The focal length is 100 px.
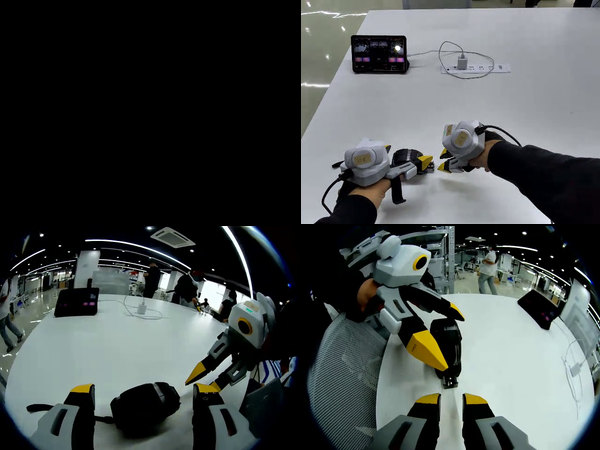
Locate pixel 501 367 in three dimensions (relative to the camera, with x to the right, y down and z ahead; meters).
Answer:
(0.105, 0.048, 0.182)

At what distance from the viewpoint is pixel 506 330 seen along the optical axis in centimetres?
25.6

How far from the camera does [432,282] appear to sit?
86.9 cm

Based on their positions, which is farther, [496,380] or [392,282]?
[496,380]

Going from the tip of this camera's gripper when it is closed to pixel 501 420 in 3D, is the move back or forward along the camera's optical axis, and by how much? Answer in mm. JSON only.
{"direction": "back", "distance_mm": 82}

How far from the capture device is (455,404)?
143 mm

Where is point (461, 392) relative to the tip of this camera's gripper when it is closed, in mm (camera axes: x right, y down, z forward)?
(13, 22, 33)

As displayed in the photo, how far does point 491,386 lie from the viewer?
16.0 centimetres

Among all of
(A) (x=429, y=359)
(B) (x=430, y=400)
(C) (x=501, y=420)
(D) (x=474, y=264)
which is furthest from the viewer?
(D) (x=474, y=264)

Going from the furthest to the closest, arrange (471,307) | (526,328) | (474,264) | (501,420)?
(474,264), (471,307), (526,328), (501,420)

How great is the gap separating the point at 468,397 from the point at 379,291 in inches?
6.20

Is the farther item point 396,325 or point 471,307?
point 471,307

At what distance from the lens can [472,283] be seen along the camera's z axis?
278.8cm

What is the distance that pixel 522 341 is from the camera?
0.23 m

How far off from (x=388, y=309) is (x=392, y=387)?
149 millimetres

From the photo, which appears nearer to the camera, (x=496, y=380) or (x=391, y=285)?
(x=391, y=285)

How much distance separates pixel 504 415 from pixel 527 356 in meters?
0.15

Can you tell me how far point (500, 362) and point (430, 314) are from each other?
0.884ft

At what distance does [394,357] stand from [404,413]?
5.11 inches

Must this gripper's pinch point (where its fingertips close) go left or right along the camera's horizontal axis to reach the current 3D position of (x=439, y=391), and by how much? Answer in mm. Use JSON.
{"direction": "left", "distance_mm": 24}

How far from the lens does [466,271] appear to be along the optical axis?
4.02 metres

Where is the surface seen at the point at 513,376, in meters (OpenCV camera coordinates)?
(0.129, 0.066, 0.167)

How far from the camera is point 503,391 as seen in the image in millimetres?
150

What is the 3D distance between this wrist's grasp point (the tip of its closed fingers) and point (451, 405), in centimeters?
4.3

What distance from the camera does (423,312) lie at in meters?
0.35

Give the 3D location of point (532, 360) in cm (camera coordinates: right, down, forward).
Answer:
(20.4, 4.1, 18.6)

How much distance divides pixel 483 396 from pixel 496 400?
1.08 inches
